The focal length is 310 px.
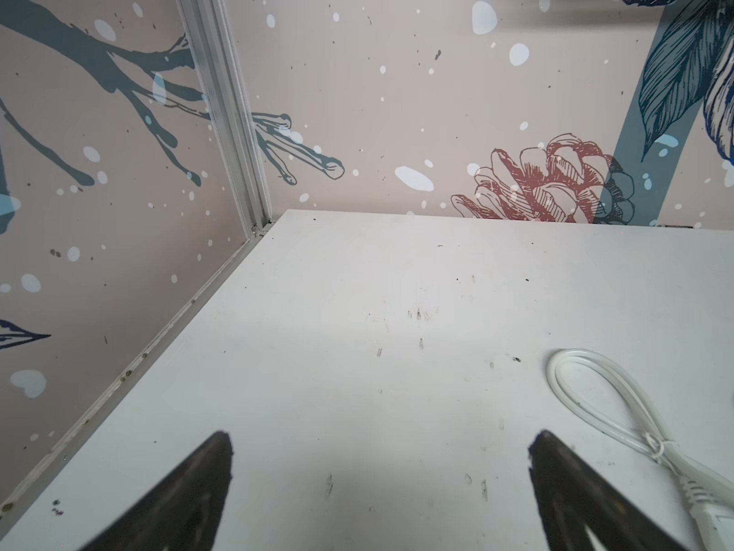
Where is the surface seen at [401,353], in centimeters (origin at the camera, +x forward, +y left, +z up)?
(28.3, -3.2, -6.6)

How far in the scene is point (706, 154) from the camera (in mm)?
400

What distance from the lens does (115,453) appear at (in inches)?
9.07

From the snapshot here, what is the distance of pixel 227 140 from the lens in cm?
46.9

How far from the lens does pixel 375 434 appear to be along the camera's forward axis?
0.747 feet

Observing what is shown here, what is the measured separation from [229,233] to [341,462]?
0.402 metres

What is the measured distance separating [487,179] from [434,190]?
0.081 metres

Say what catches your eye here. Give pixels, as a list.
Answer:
- looped white cable (608, 405)

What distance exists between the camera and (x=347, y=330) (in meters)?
0.309

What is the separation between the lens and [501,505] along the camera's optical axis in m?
0.189

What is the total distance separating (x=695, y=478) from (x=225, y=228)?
562 millimetres

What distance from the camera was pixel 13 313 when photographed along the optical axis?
0.835 ft

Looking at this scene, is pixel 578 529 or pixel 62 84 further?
pixel 62 84

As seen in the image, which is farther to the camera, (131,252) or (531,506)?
(131,252)

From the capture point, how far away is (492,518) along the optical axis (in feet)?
0.605

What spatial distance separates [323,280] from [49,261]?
0.242m

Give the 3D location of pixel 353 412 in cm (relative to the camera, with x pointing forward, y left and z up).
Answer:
(24.2, 1.0, -9.9)
